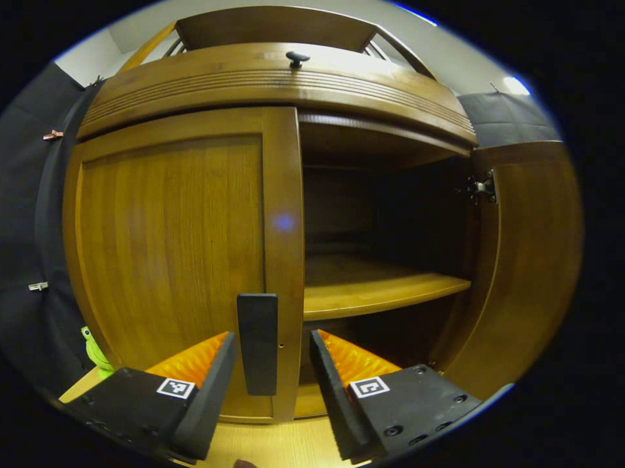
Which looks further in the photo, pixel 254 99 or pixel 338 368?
pixel 254 99

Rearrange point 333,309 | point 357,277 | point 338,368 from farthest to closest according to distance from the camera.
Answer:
point 357,277
point 333,309
point 338,368

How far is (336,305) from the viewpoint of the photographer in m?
0.208

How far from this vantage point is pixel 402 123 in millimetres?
199

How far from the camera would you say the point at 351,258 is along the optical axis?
46.6cm

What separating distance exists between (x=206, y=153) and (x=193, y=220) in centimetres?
7.0

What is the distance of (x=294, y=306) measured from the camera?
0.182 metres

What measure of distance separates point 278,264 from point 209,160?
4.73 inches

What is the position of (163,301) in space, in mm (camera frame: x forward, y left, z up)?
(155, 143, -77)

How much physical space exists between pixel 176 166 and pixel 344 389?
0.217 meters

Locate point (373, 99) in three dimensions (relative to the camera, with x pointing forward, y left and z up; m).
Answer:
(0.179, -0.077, 0.167)

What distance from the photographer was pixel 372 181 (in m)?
0.548

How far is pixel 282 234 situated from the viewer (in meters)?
0.174

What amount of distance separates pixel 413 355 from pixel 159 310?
47.7 cm

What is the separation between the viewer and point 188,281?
160 mm

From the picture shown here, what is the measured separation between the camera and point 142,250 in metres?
0.146

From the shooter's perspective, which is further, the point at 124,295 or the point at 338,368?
the point at 124,295

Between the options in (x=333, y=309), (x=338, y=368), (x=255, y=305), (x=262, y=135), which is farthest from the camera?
(x=333, y=309)

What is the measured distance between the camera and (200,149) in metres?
0.151

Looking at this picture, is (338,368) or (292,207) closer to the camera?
(338,368)

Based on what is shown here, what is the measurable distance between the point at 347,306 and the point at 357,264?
8.05 inches

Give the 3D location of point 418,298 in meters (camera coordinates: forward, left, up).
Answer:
(0.219, -0.133, -0.085)

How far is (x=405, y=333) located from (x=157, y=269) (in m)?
0.494
